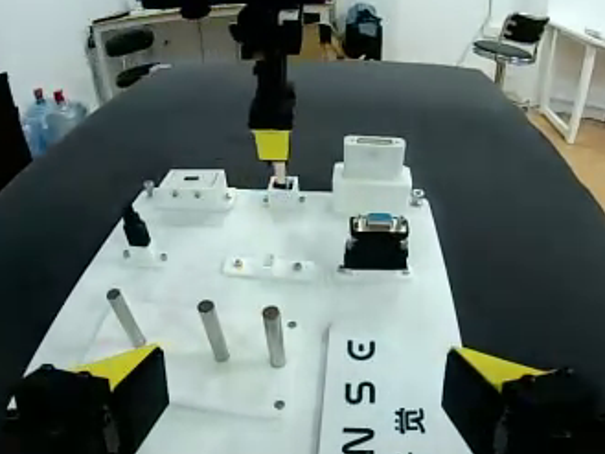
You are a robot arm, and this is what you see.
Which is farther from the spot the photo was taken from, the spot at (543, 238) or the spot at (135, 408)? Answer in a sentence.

Seen from the camera, of the spot at (543, 238) and the spot at (135, 408) the further one is the spot at (543, 238).

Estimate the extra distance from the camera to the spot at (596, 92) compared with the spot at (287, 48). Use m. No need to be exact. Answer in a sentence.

Along the viewing axis, the spot at (596, 92) lies beyond the spot at (287, 48) by 2.1 metres.

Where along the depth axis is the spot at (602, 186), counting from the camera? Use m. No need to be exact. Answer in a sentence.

The camera's distance to the spot at (602, 186) comes out to 1.7 metres.

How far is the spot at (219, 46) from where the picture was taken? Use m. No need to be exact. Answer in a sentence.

Relative to the camera, the spot at (219, 46) sits at a depth of 2.7 metres.

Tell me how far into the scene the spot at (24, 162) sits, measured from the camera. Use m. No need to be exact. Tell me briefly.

The depth of the spot at (24, 162) is 1.5 metres.

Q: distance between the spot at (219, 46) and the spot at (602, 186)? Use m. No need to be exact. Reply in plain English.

Straight-line distance, the spot at (219, 46) to the spot at (602, 186): 2.8 metres.

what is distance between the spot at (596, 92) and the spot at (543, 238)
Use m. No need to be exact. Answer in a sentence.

The distance of the spot at (596, 92) from the spot at (543, 238) is about 3.1 metres.

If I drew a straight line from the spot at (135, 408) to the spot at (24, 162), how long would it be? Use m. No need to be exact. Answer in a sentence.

The spot at (24, 162) lies at a distance from the spot at (135, 408) of about 2.0 metres.

